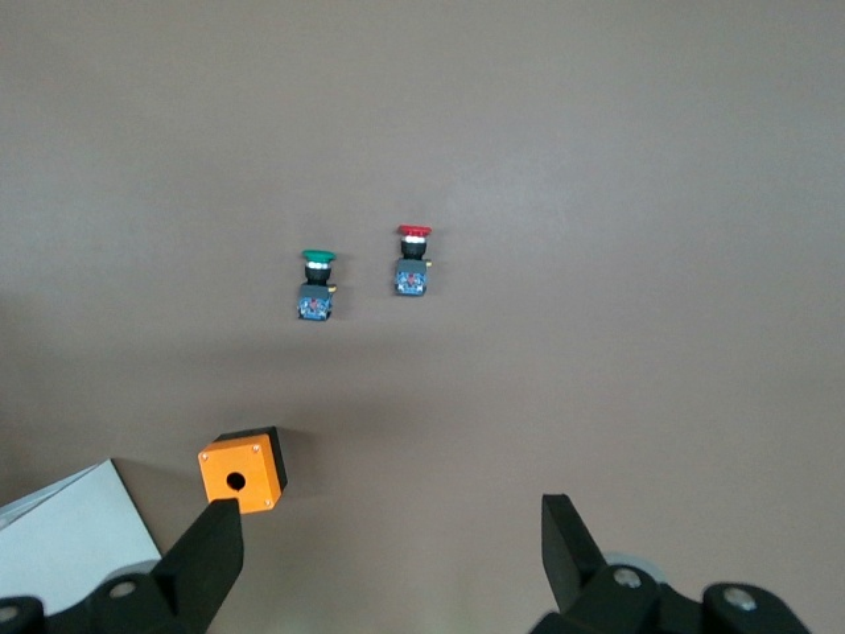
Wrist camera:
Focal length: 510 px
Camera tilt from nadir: 7°
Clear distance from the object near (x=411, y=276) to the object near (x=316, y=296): 7.0 cm
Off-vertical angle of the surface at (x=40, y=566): 4°
